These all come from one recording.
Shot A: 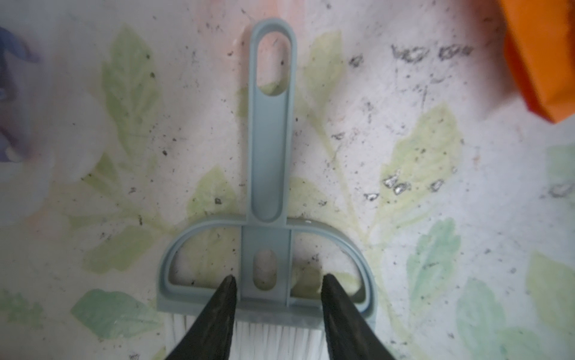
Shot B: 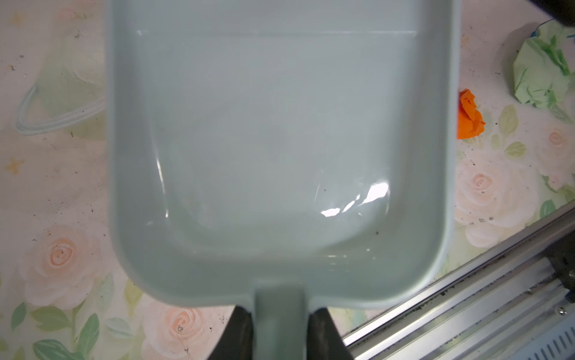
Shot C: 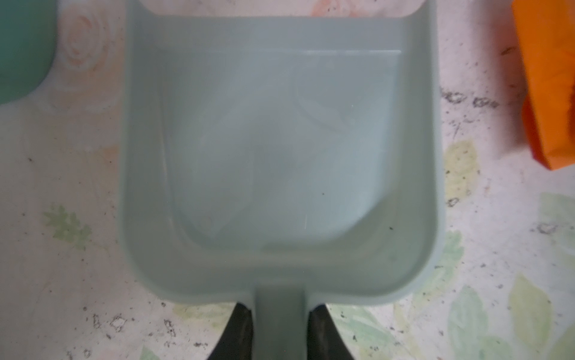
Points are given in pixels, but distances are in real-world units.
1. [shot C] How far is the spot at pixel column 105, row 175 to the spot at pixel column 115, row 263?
54 millimetres
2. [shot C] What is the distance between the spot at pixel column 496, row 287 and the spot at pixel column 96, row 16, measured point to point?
It comes to 277 millimetres.
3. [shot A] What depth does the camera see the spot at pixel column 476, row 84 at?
Maybe 83 millimetres.
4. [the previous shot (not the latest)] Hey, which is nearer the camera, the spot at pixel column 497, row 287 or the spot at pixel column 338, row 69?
The closer one is the spot at pixel column 338, row 69.
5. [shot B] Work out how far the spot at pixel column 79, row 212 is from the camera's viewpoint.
It's 269 millimetres away.
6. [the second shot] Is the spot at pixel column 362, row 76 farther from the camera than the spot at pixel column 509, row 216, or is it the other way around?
It's the spot at pixel column 509, row 216.
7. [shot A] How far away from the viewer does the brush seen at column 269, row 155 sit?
93 millimetres from the camera.
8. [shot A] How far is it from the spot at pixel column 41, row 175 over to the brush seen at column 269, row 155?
It comes to 120 millimetres.
